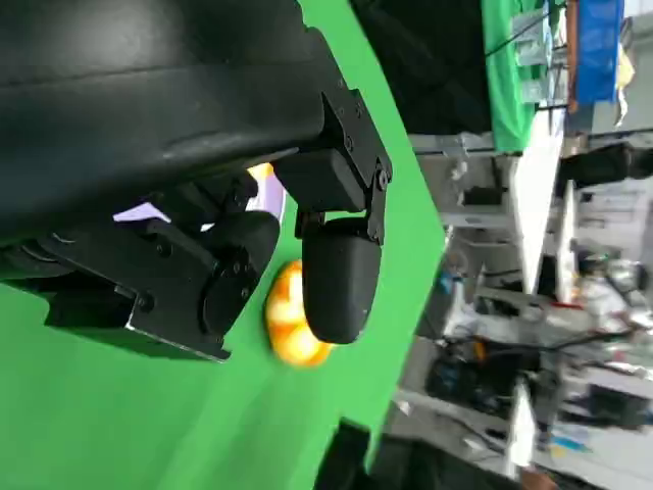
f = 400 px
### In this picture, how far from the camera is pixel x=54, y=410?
24.2 centimetres

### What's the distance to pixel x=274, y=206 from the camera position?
37.2 centimetres

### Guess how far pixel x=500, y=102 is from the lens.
84.9 centimetres

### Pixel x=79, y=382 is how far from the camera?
25.3 centimetres

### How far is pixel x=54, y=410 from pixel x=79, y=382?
1.9 centimetres

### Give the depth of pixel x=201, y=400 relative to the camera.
32.9 centimetres

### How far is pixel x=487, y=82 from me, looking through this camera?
83.9 centimetres

